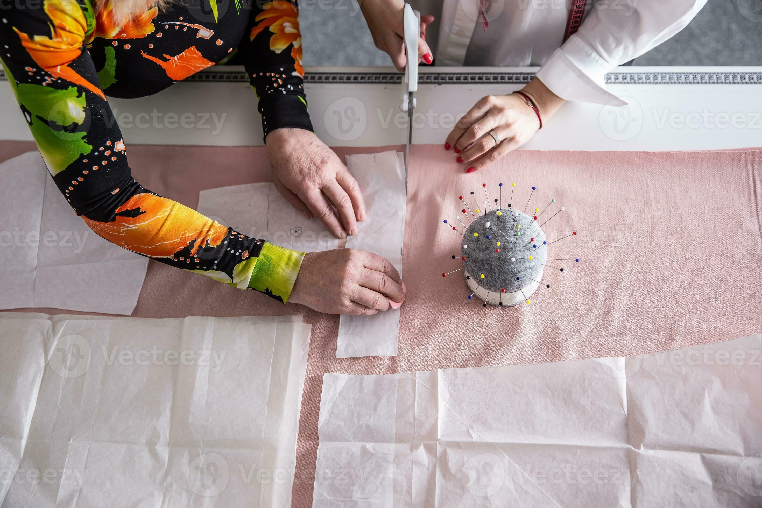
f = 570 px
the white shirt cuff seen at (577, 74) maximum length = 5.1 inches
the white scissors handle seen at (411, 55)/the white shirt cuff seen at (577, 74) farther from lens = the white shirt cuff
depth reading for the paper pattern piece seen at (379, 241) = 32.0 inches
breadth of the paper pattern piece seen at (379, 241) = 3.1 inches
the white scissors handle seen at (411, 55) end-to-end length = 4.9 inches
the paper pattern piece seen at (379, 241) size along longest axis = 11.5 inches
